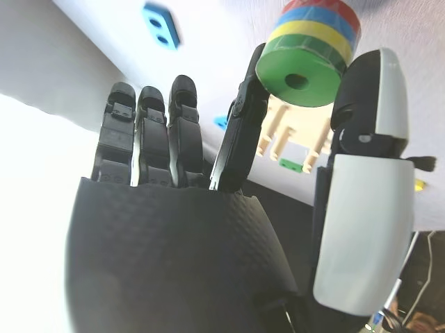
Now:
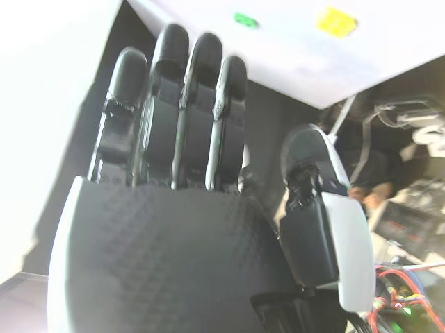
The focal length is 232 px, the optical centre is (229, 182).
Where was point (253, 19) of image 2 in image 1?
[297, 164]
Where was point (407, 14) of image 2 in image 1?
out of view
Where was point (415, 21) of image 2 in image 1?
out of view
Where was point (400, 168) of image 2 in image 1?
out of view
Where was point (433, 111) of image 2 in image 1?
out of view
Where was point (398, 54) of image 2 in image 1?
out of view
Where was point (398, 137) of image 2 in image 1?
out of view
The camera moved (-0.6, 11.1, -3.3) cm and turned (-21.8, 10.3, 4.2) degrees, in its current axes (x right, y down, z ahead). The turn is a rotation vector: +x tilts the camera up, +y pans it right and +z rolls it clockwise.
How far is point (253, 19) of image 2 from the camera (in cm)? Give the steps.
Same point in image 1: (297, 164)
Lens distortion: too large to triangulate
Depth ~ 44.5 cm
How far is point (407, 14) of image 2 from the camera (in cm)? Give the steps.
Same point in image 1: out of view, so can't triangulate
Depth ~ 29.4 cm
